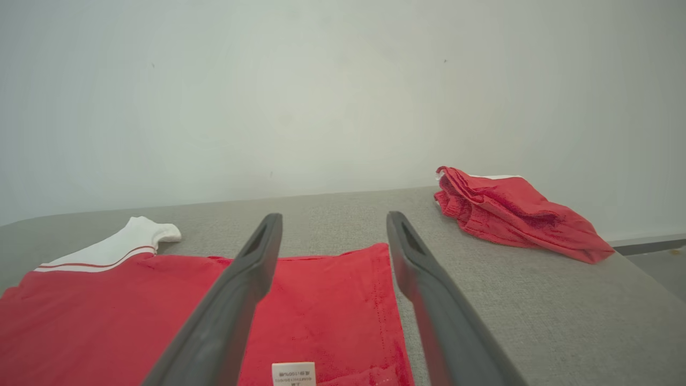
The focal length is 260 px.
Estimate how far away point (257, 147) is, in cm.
59.1
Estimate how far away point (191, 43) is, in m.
0.50
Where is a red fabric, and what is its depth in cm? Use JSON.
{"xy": [501, 210], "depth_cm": 28.6}
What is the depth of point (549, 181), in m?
0.64
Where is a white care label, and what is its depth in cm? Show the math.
Position in the image: (298, 370)
Opposite edges: (272, 373), (314, 373)
Span in pixels = 314 - 272 = 42 px
True span ~ 2.6 cm
Depth = focal length * true span / span in pixels = 260 * 2.6 / 42 = 16.1 cm
